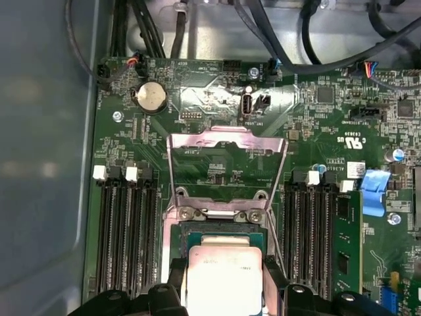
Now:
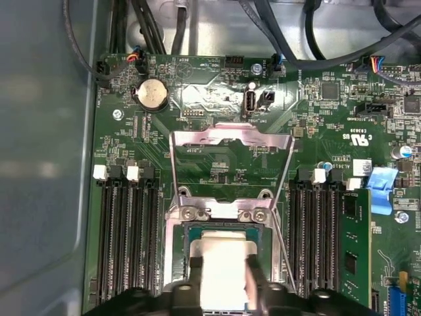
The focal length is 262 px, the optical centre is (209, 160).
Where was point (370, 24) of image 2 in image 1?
[365, 30]
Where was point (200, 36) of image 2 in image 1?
[199, 40]
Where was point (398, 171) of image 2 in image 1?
[391, 174]
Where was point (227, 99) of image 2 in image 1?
[224, 102]
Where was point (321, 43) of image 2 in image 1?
[317, 47]
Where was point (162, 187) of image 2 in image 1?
[161, 187]
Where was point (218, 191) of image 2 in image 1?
[214, 192]
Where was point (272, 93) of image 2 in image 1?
[268, 97]
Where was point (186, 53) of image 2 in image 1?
[185, 56]
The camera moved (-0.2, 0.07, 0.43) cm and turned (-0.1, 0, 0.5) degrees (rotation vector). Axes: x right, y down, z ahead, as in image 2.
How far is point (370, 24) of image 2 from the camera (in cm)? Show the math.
Match in image 1: (365, 30)
Lens distortion: small
With the camera's turn undone = (365, 30) rotated by (0.1, 0, -0.5) degrees = (364, 28)
Shift in x = 364 - 370 = -6 px, too small to triangulate
Estimated depth: about 19.9 cm
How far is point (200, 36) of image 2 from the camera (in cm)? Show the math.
Match in image 1: (199, 40)
Lens distortion: small
With the camera's turn undone = (199, 40) rotated by (0.1, 0, -0.5) degrees = (198, 40)
Shift in y = 40 - 36 = 4 px, too small to triangulate
Estimated depth: about 19.9 cm
